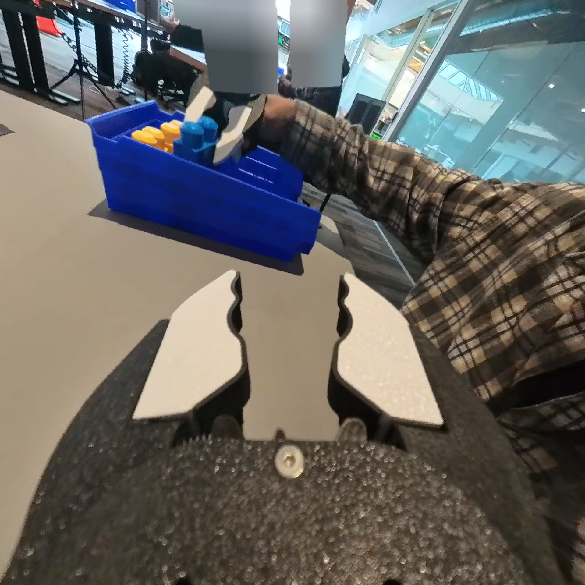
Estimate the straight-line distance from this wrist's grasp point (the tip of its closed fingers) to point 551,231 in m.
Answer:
0.342

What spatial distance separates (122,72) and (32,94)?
191.3 cm

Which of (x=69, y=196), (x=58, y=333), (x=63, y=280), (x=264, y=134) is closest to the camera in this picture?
(x=58, y=333)

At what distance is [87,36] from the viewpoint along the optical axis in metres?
3.666

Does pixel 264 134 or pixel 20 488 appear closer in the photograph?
pixel 20 488

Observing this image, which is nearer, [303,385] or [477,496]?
[477,496]

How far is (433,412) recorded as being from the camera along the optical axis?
63 mm

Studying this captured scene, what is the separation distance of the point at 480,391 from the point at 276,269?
302 millimetres

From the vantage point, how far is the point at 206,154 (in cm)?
31.5

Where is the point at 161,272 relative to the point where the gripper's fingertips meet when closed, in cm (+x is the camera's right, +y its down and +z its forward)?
(-15.2, -1.4, 14.4)

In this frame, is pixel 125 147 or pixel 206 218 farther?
pixel 206 218

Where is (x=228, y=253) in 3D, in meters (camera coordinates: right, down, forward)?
(-0.095, -0.058, 0.363)

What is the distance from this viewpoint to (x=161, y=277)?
28.1cm

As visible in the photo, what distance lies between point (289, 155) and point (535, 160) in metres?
2.360

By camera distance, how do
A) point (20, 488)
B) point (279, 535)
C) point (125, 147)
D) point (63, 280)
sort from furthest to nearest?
point (125, 147), point (63, 280), point (20, 488), point (279, 535)

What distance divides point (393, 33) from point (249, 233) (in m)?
6.431

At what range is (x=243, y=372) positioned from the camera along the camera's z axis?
0.072 m

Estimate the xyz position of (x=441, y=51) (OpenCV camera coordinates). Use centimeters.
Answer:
(178.2, -288.0, 293.8)

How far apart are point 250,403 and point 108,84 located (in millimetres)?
4198

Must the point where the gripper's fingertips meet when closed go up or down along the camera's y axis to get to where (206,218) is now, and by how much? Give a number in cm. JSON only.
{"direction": "up", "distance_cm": 9.3}

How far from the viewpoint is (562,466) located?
0.212 m

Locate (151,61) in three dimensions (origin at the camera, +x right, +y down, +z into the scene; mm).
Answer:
(-1750, -2874, 3049)

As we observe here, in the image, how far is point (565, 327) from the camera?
0.782 ft

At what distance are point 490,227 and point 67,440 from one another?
1.484ft

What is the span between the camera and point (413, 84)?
326.1 cm

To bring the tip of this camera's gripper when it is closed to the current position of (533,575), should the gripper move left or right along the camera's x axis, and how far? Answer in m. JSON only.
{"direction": "right", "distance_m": 0.040}

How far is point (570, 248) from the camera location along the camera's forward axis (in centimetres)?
26.6
